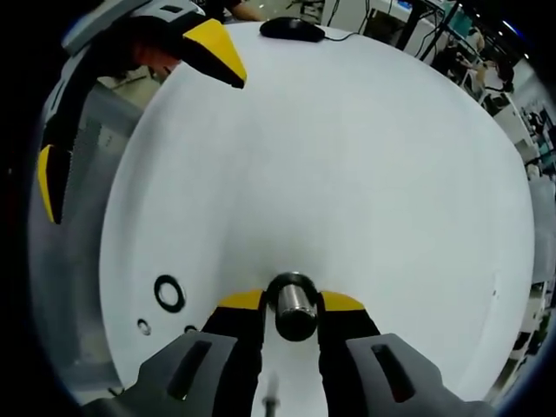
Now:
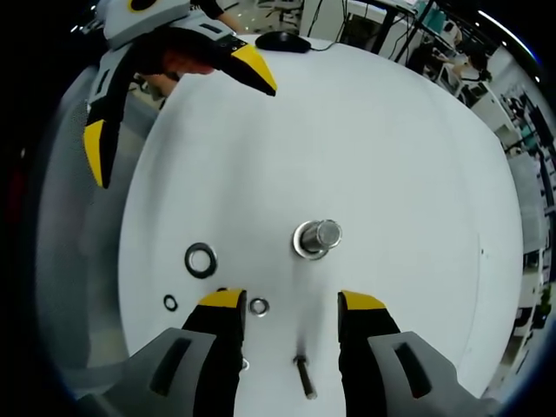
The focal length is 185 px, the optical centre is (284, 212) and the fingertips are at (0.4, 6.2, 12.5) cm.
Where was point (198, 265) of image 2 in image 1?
[167, 298]
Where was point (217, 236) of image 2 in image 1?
[190, 259]
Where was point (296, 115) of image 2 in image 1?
[297, 118]
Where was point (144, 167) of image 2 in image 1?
[123, 175]
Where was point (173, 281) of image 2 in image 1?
[146, 308]
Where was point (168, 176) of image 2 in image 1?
[142, 191]
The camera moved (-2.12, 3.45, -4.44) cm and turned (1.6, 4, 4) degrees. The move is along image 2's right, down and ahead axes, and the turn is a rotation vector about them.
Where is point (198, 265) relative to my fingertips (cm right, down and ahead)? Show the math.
Same point in image 1: (167, 298)
Lens distortion: too large to triangulate
Depth by eye ≈ 16.2 cm
Right of the camera ≈ -8.4 cm
Down from the camera ≈ 5.1 cm
From the fingertips = (right, down, depth) − fingertips = (-8.4, 5.1, 16.2) − (0.4, 6.2, 12.5) = (-8.8, -1.1, 3.7) cm
Between the fingers? no
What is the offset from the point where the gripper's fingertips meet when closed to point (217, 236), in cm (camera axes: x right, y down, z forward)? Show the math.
Same point in image 1: (190, 259)
Lens distortion: too large to triangulate
Depth by eye ≈ 17.0 cm
Right of the camera ≈ -6.5 cm
Down from the camera ≈ 2.3 cm
From the fingertips = (right, down, depth) − fingertips = (-6.5, 2.3, 17.0) − (0.4, 6.2, 12.5) = (-6.9, -3.9, 4.5) cm
Between the fingers? no
